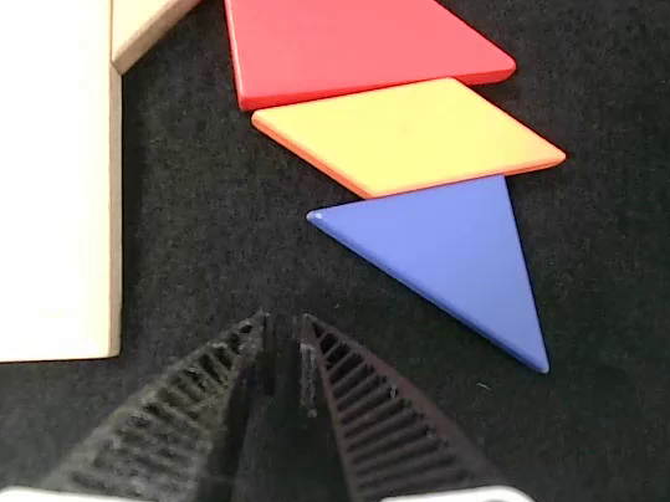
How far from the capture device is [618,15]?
15.0cm

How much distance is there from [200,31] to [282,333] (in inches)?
3.09

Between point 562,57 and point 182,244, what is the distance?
107 mm

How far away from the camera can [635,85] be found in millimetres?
149

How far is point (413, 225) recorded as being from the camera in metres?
0.14

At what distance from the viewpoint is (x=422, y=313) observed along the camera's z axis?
14.0 centimetres

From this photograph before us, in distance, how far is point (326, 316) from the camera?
5.41 inches

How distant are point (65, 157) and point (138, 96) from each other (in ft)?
0.08

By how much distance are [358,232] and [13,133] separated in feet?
0.28

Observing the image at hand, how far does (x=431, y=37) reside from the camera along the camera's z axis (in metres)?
0.14

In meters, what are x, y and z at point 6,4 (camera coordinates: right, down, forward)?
(-0.080, -0.060, 0.135)

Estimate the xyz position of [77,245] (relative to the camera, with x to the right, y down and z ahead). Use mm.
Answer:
(-61, -1, 131)

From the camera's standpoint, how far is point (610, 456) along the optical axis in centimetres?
14.0

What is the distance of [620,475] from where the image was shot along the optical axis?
0.460 feet

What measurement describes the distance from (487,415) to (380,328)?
3.3cm

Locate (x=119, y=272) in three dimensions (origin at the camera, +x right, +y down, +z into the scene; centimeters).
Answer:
(-5.2, 0.5, 13.4)

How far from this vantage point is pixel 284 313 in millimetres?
137

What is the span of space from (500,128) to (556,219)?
0.088 feet
